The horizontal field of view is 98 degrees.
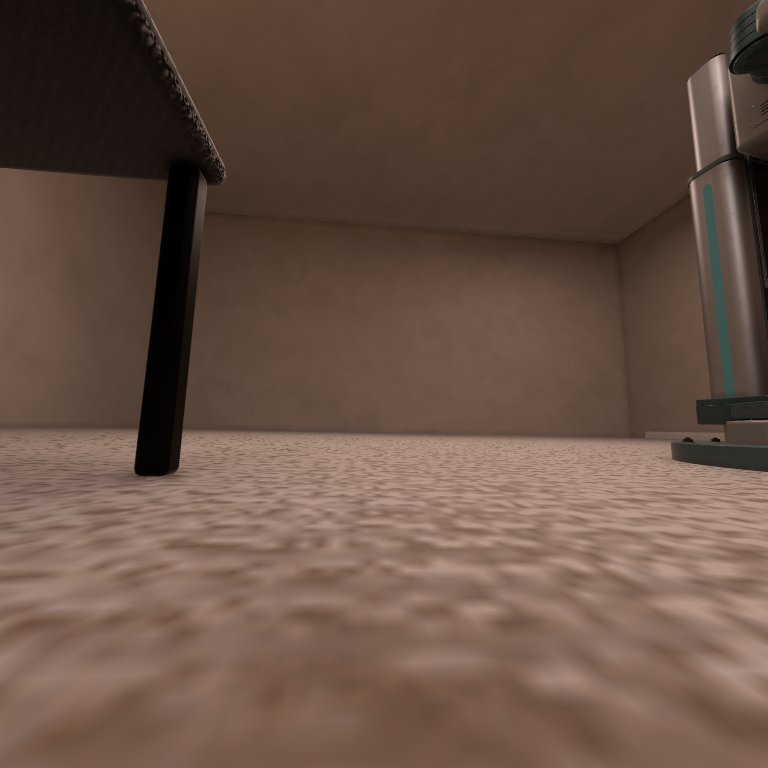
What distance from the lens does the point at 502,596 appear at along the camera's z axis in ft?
0.438

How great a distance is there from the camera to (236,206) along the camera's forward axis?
14.821 feet

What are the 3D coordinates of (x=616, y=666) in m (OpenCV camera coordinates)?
(0.067, 0.081, 0.095)

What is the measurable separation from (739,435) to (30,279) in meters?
3.868

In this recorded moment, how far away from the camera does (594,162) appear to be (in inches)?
143.35

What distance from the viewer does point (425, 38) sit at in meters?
2.519

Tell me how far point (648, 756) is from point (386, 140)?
13.904 ft

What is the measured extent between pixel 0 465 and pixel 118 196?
157.23 inches

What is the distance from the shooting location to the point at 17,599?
0.403ft

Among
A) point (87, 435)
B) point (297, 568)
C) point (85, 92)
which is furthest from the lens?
point (87, 435)

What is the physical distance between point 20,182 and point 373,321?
3402 millimetres

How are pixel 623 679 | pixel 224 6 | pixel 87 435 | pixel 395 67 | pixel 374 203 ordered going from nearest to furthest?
pixel 623 679 → pixel 87 435 → pixel 224 6 → pixel 395 67 → pixel 374 203

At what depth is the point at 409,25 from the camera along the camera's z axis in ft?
8.005

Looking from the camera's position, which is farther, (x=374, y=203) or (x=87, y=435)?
(x=374, y=203)

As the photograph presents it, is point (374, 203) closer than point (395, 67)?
No

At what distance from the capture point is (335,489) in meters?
0.350

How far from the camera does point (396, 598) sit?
130 millimetres

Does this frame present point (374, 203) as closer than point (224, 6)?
No

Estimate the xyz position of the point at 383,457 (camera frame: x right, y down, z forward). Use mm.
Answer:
(-1, 162, 733)

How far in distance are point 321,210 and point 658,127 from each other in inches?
148.27

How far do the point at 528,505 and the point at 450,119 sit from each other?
12.919 feet

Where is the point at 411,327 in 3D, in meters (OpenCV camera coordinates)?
(0.391, -0.804, 4.719)

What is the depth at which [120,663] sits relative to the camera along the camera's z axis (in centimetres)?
9.2
